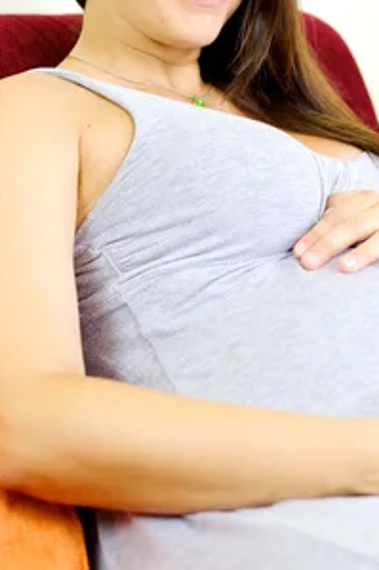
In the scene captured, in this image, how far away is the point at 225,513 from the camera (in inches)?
40.0

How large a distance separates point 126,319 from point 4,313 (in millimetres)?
188

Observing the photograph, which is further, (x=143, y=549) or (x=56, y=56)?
(x=56, y=56)

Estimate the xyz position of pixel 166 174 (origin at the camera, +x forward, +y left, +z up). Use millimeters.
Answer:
(1257, 22, 108)

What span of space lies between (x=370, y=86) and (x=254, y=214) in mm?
1492

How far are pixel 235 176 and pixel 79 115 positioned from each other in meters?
0.16

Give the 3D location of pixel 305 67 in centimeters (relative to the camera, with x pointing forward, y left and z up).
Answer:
(163, -15, 28)

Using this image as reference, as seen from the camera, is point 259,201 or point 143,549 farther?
point 259,201

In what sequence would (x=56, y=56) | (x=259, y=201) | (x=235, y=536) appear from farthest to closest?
(x=56, y=56) → (x=259, y=201) → (x=235, y=536)

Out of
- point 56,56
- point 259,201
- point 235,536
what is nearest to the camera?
point 235,536

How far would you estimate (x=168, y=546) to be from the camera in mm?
1026

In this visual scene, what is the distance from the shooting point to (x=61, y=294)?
3.60 ft

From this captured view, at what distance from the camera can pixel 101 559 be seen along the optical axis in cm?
109

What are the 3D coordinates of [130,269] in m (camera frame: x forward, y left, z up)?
(1.24, 0.06, 0.01)

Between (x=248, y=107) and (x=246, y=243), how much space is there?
15.1 inches

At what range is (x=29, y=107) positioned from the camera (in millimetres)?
1223

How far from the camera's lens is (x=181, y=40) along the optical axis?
4.77 feet

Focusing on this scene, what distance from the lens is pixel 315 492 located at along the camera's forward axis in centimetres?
101

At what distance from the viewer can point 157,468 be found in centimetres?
102

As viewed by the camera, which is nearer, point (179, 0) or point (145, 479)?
point (145, 479)

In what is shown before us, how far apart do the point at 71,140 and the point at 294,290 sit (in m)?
0.25

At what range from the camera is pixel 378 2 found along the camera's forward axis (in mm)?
2688

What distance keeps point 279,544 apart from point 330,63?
109 cm
